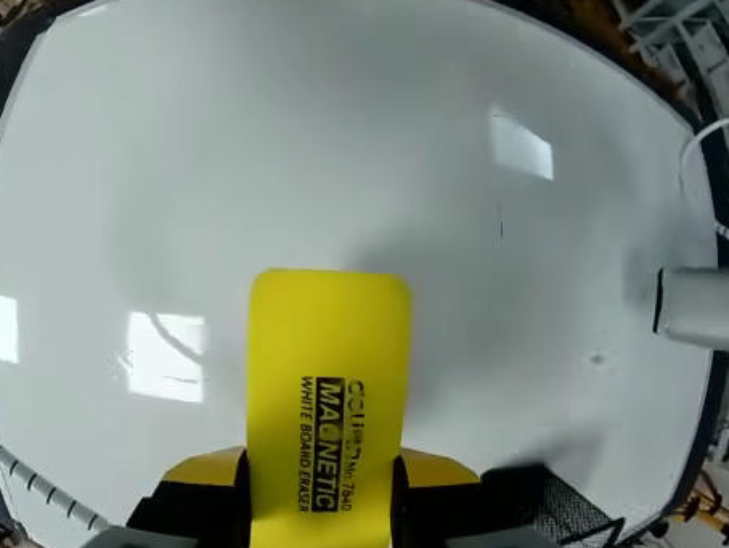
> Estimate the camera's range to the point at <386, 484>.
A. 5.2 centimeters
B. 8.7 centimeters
B
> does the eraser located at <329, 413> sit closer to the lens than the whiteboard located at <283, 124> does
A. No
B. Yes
B
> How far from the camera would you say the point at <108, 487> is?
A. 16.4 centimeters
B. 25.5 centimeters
A
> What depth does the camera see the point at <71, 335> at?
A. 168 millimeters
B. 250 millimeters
A
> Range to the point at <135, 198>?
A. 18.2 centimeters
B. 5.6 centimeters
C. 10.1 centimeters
A
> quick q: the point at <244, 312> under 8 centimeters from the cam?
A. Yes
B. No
B
